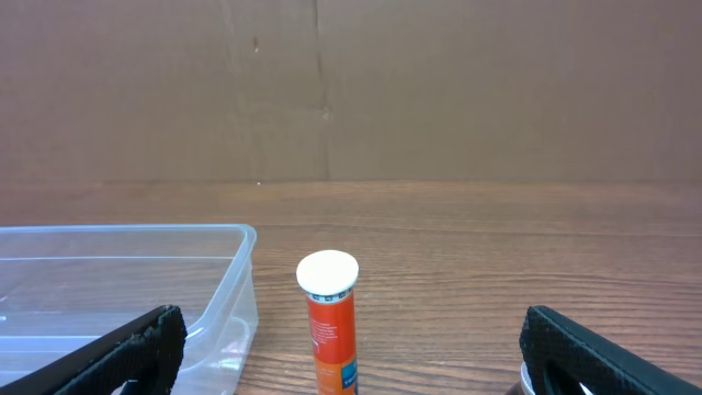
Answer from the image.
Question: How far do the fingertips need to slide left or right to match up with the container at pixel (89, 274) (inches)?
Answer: left by 10.6

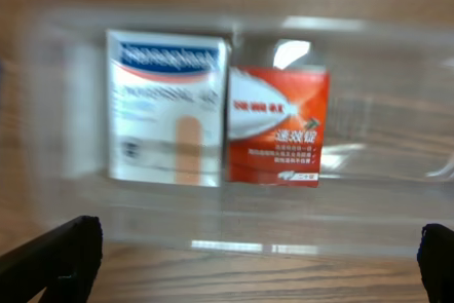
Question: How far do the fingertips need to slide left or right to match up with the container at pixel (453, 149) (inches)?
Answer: right by 5.8

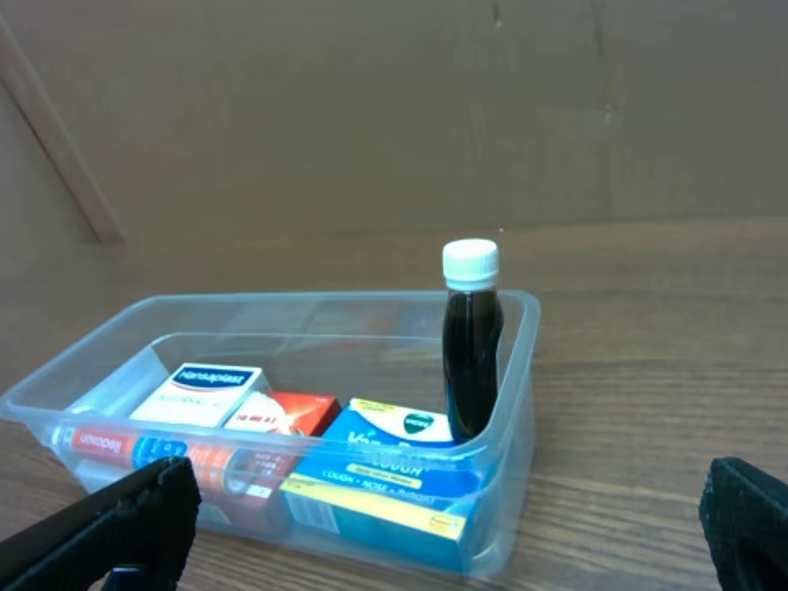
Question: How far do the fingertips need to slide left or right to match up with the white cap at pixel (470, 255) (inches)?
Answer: right by 0.5

